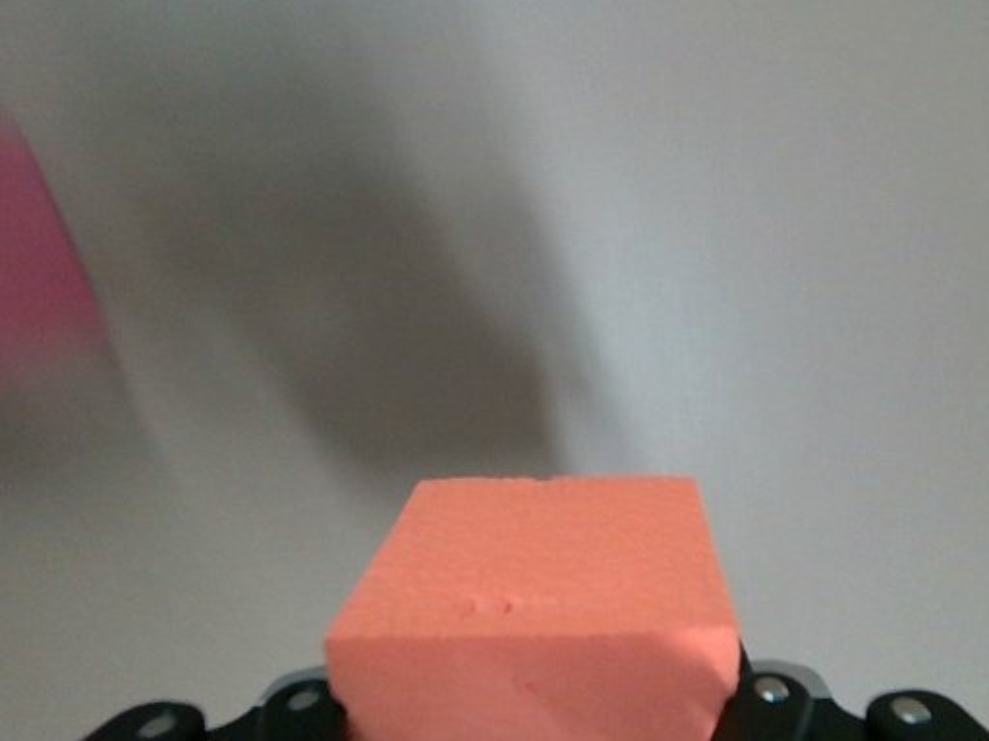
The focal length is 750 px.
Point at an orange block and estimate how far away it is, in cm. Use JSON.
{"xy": [532, 649], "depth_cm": 11.7}
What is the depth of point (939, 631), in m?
0.294
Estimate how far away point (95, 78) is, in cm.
21.9
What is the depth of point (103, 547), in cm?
24.3
